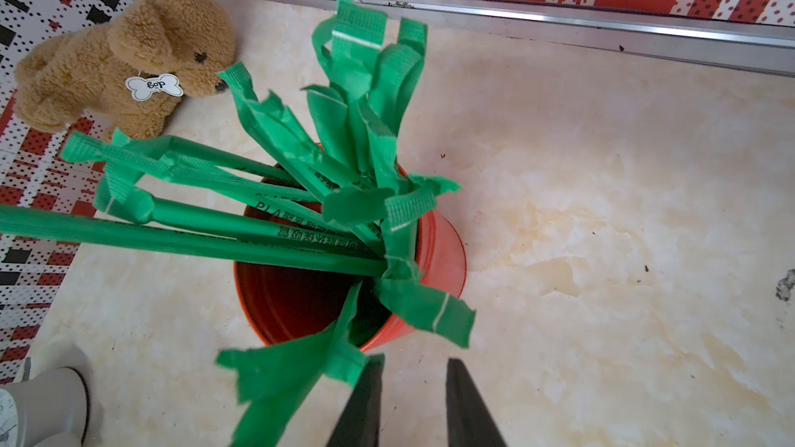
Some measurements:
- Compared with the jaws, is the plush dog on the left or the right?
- Relative to the end effector, the plush dog falls on the left.
